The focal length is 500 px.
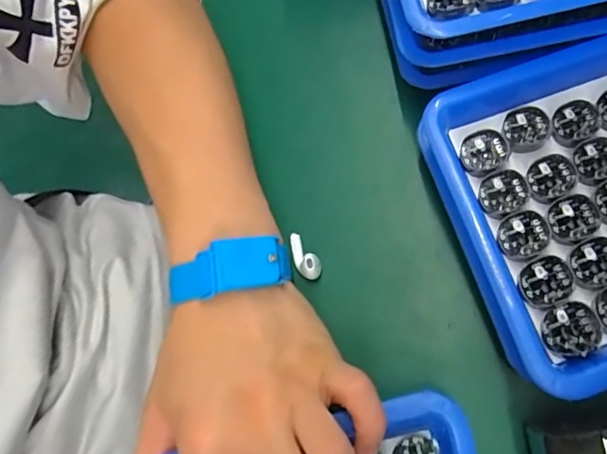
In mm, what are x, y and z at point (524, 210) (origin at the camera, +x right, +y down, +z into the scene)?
(123, -8, 258)

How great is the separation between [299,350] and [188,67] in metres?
0.18

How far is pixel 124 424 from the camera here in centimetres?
40.3

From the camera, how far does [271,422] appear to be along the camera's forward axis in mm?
253

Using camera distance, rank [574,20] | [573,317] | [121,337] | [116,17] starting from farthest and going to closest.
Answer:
[121,337], [116,17], [574,20], [573,317]

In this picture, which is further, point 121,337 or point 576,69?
point 121,337

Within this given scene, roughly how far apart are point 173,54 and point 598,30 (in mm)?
260

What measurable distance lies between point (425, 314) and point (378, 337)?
0.03 metres

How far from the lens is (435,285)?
0.30 meters

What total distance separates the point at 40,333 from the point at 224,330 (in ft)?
0.54

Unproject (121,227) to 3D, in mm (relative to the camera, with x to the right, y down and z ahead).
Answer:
(-148, -4, 471)

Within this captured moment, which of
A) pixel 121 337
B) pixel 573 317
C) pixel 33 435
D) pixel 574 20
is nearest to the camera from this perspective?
pixel 573 317

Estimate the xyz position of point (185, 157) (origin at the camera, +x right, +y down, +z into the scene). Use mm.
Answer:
(-63, -42, 299)

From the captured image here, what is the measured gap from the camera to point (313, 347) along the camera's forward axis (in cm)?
27.9

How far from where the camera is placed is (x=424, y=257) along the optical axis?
31.0cm

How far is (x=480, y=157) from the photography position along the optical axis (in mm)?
275

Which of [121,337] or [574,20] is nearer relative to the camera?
[574,20]

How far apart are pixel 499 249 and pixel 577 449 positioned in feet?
0.33

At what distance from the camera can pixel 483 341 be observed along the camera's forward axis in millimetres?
287

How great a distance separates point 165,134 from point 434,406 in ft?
0.69

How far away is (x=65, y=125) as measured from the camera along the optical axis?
0.62 meters

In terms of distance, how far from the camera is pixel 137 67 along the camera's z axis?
0.32m
